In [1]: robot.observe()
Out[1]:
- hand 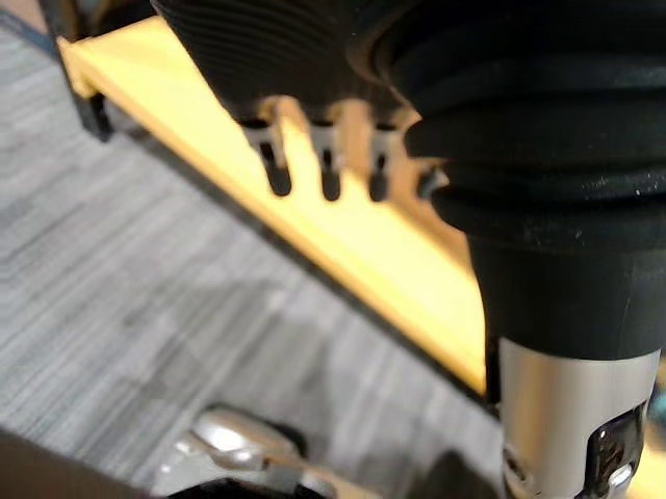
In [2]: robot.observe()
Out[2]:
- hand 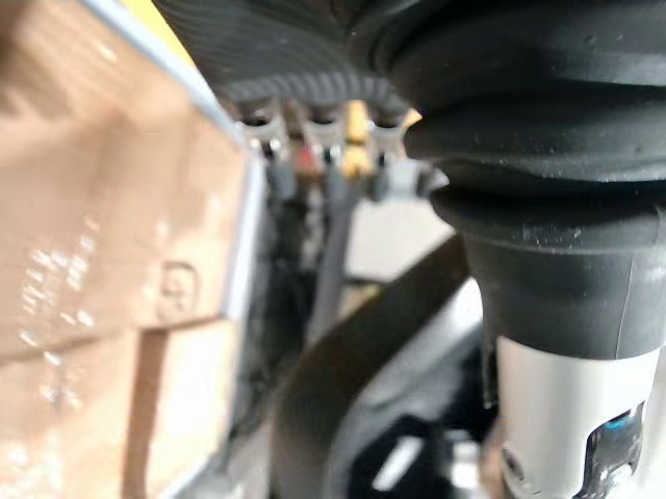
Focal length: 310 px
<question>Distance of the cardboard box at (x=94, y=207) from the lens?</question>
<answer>0.262 m.</answer>
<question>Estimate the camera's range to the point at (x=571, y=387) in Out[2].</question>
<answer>0.062 m.</answer>
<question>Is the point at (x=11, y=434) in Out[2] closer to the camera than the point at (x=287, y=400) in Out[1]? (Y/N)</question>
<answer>Y.</answer>
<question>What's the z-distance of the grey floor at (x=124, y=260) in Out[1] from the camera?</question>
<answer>0.500 m.</answer>
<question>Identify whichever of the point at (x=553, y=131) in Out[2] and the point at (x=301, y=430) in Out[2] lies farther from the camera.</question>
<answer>The point at (x=301, y=430) in Out[2].</answer>
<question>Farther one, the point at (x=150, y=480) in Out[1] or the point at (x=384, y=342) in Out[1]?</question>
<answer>The point at (x=384, y=342) in Out[1].</answer>
